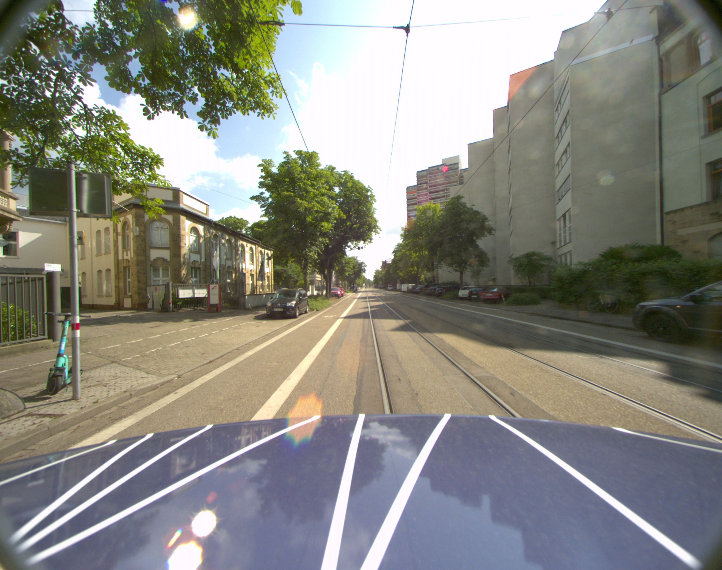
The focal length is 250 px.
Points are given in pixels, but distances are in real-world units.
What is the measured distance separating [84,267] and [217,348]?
28.1 m

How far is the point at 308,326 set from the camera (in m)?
11.8

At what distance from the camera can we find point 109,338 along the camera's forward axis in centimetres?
887

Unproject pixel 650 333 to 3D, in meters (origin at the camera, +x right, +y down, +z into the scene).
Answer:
(7.53, 1.20, 6.63)

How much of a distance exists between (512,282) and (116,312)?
41.3 metres

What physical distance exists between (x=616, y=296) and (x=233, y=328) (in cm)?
1728

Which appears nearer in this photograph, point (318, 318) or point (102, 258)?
point (318, 318)

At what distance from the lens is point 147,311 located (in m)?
18.4

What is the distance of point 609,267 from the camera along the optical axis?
1228 cm

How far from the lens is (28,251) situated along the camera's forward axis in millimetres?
24217

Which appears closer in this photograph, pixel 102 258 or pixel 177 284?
pixel 177 284

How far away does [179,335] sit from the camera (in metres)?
9.49

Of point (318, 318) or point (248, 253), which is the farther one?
point (248, 253)

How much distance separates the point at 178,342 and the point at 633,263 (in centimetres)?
1960

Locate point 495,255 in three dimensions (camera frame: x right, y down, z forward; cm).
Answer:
(2188, -526, 4177)

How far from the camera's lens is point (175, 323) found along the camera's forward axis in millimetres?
12145

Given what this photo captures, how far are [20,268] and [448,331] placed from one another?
37882 millimetres

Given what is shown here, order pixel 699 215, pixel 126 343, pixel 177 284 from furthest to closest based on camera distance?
1. pixel 177 284
2. pixel 699 215
3. pixel 126 343

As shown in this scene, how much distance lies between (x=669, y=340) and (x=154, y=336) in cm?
1529

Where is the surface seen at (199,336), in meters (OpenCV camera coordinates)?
(-6.01, 1.79, 9.36)

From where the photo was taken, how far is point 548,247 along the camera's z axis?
28.0 m

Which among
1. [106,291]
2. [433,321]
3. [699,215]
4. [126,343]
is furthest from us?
[106,291]

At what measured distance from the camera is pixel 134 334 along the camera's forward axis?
9.58 meters
